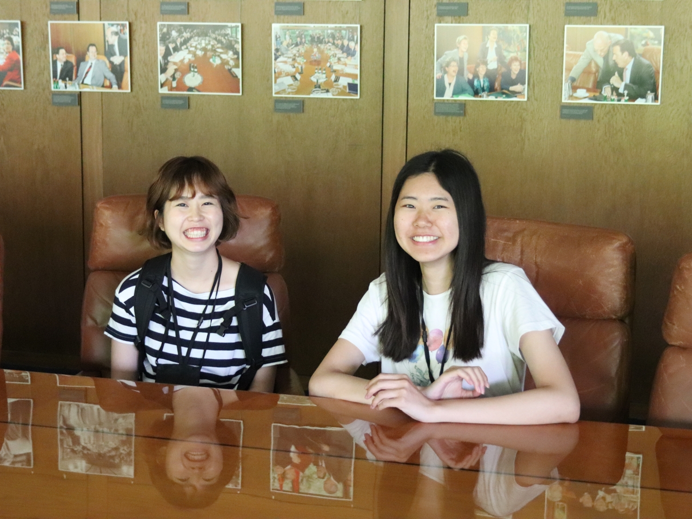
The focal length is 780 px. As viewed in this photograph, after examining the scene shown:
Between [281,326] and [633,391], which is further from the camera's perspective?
[633,391]

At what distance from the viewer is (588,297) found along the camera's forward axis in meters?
1.97

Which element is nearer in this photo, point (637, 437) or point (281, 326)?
point (637, 437)

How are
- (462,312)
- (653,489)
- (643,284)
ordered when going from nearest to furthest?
(653,489)
(462,312)
(643,284)

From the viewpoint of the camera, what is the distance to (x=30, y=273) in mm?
3912

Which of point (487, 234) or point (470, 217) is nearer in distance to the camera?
point (470, 217)

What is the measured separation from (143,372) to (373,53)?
1.88 meters

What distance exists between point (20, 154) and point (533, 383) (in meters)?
2.90

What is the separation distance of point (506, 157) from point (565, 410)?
6.70 feet

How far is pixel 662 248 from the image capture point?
10.9 ft

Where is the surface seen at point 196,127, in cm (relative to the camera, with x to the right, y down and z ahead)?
(-70, -61, 366)

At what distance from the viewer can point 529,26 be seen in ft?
10.8

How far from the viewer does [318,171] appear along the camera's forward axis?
359 centimetres

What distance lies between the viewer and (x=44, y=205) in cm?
385

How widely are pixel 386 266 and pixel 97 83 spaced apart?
2.36 meters

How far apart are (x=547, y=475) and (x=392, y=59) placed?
2502 mm

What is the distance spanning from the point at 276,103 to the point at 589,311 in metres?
2.02

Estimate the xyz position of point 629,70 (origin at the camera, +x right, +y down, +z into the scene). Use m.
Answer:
(1.18, -0.78, 3.24)

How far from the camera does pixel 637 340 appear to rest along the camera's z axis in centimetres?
341

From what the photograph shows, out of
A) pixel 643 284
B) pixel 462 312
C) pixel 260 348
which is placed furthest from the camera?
pixel 643 284

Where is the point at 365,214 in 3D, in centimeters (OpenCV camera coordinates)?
(9, -21, 358)

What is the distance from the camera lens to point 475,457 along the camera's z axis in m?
1.34

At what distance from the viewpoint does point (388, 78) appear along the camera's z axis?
3.46m
